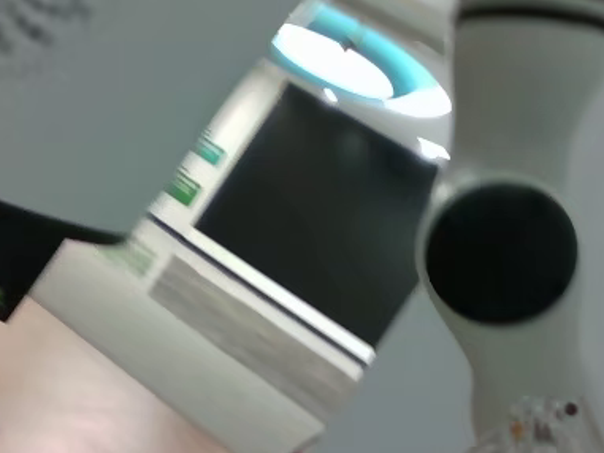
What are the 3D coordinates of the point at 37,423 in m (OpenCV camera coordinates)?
(-0.829, 0.619, 2.979)

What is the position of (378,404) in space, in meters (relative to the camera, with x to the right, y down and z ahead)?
(0.059, 0.139, 0.740)

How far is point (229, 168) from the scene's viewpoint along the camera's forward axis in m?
6.26

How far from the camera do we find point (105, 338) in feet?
14.69

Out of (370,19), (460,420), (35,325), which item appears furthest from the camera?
(370,19)

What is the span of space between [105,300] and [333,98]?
2135mm

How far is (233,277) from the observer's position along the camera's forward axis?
20.068 feet

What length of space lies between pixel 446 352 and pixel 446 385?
25 mm

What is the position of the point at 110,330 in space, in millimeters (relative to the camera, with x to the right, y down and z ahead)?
(-907, 491, 4507)

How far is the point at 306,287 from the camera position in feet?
19.73

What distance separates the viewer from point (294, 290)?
6015mm

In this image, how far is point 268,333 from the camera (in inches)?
231.01

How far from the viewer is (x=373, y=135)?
5.97m

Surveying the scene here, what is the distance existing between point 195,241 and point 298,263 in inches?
28.29

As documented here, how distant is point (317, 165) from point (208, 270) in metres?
0.96

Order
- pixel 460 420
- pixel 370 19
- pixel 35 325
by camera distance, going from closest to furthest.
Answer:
1. pixel 460 420
2. pixel 35 325
3. pixel 370 19

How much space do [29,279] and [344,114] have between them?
509.4 cm

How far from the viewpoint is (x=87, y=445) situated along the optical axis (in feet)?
10.02

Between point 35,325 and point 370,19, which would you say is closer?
point 35,325

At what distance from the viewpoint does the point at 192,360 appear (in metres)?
4.67

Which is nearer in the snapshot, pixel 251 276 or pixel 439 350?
pixel 439 350

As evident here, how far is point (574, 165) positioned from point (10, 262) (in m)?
0.65

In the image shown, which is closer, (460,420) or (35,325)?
(460,420)
